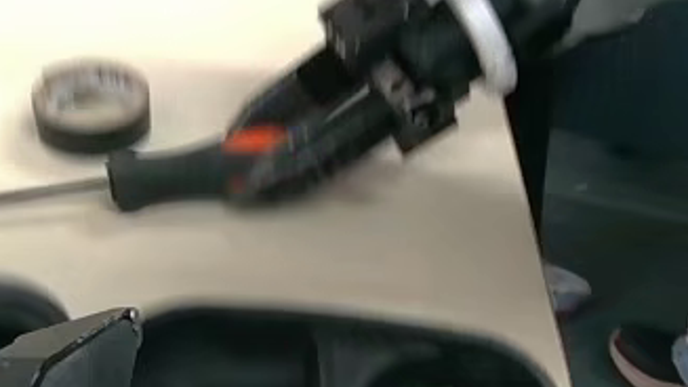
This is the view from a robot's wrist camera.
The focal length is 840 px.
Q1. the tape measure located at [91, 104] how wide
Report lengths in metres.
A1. 0.048 metres

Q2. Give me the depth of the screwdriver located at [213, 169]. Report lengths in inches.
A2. 13.1 inches

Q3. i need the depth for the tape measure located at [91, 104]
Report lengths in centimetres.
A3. 36.1 centimetres

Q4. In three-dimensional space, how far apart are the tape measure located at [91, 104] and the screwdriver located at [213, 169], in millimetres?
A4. 71 millimetres

